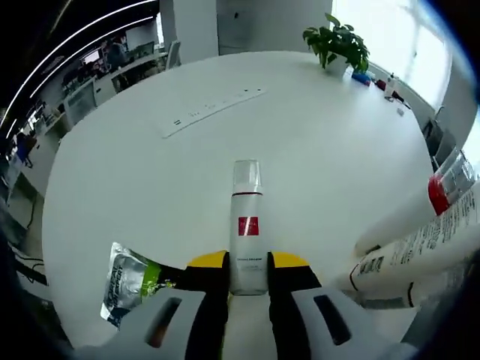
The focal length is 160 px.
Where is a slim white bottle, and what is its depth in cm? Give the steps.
Pixel: (247, 225)
Edge pixels: (230, 227), (261, 227)
Size in pixels = 261 − 230 = 31 px
Physical size ≈ 2.2 cm
Depth = focal length × physical size ÷ size in pixels = 160 × 2.2 ÷ 31 = 11.4 cm
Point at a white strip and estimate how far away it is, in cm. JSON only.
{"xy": [214, 112], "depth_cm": 30.1}
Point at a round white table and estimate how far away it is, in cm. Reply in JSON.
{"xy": [315, 142], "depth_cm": 25.1}
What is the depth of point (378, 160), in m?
0.236
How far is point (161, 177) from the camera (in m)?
0.207
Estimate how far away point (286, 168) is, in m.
0.216
